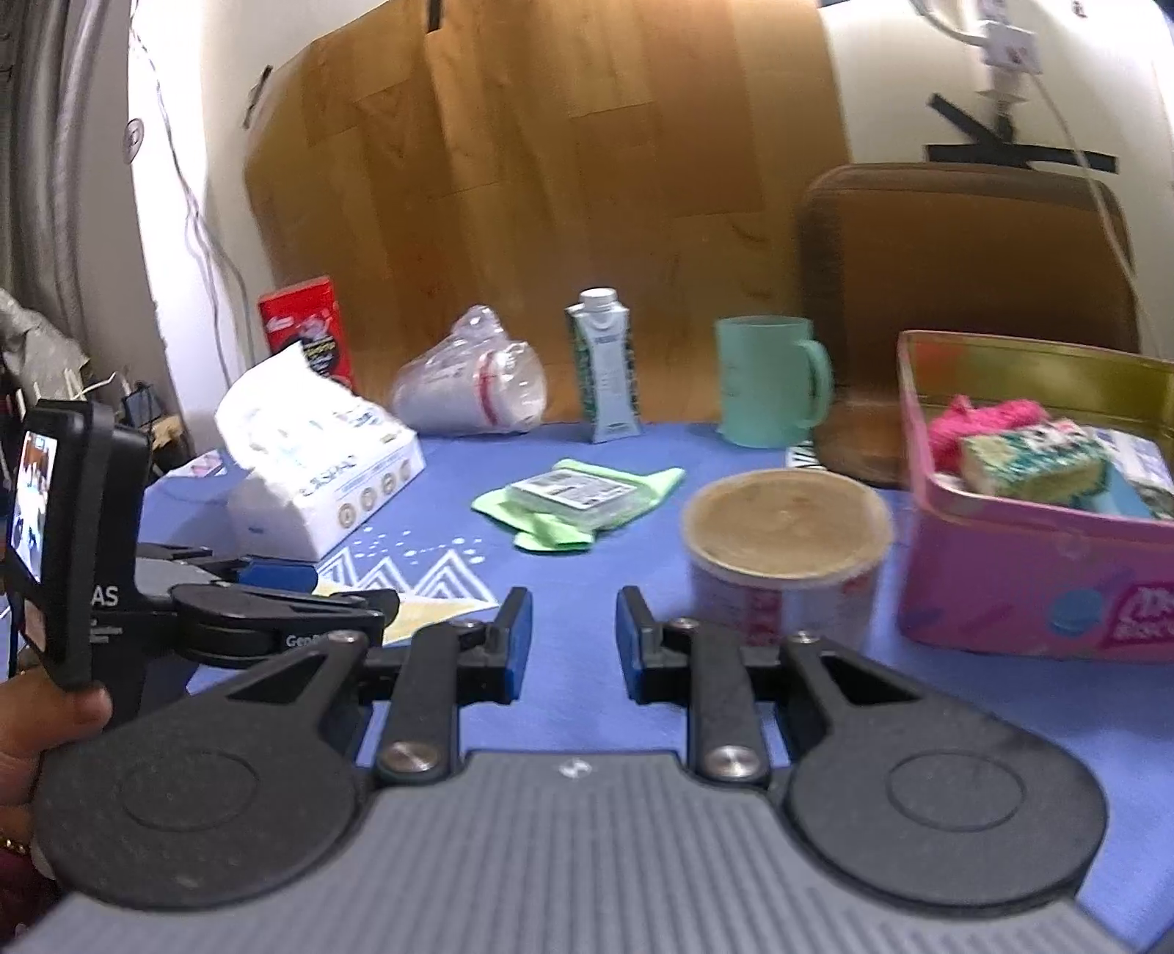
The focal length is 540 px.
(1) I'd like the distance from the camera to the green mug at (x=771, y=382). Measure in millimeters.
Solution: The depth is 392 mm.
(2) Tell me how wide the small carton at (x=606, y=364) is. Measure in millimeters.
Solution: Around 47 mm across.
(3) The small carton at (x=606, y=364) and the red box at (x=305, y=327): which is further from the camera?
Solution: The red box.
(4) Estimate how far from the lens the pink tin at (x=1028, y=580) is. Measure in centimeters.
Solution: The depth is 14.3 cm.
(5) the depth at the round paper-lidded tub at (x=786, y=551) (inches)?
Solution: The round paper-lidded tub at (x=786, y=551) sits about 7.1 in away.
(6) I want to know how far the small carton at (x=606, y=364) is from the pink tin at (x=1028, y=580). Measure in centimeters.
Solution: It's about 36.3 cm.
